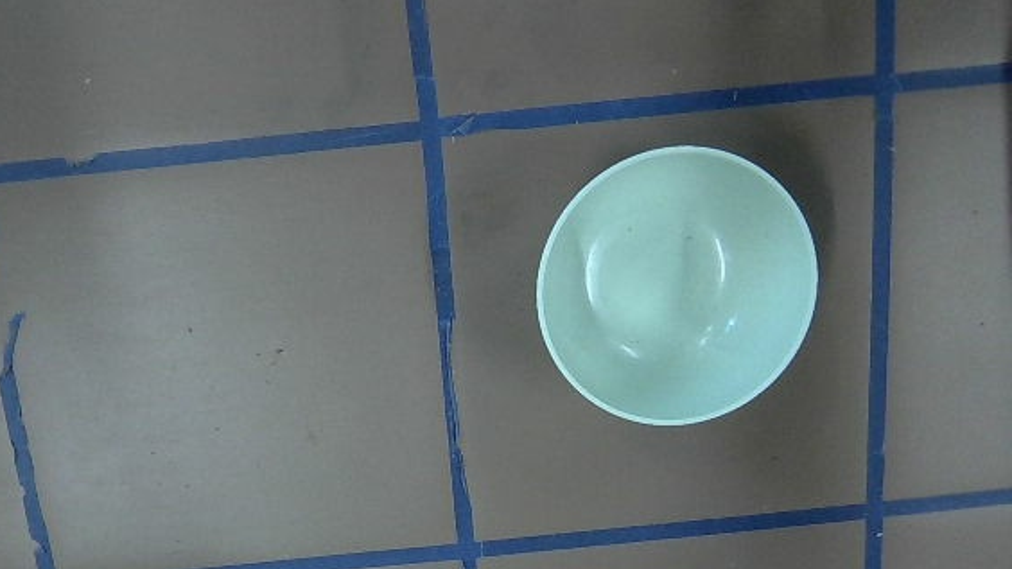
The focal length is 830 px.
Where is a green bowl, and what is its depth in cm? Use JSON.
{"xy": [679, 268], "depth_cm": 45.2}
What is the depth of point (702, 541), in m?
0.493
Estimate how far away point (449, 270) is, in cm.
45.5
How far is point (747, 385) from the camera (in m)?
0.419
